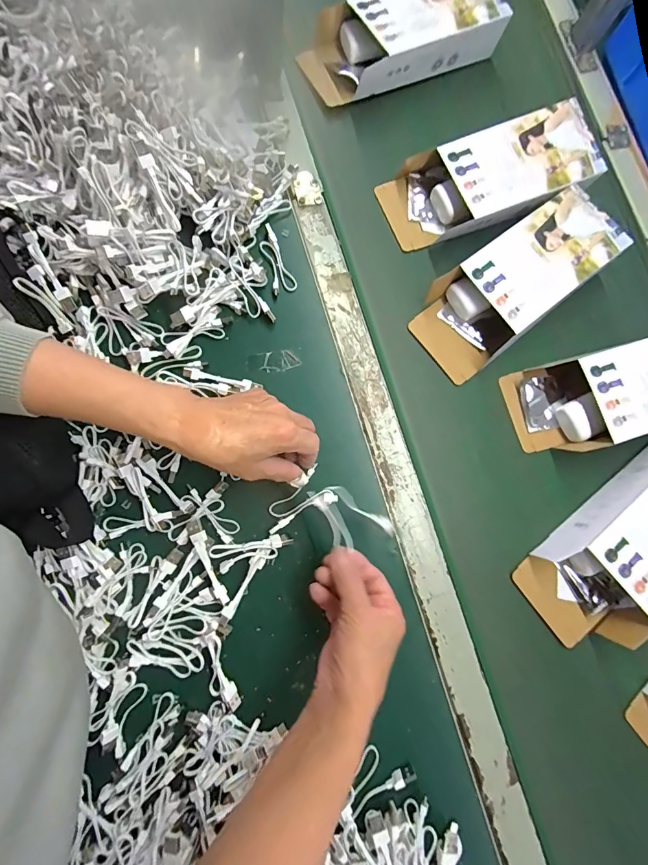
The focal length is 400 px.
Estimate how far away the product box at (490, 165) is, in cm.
48.1
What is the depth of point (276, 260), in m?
0.440
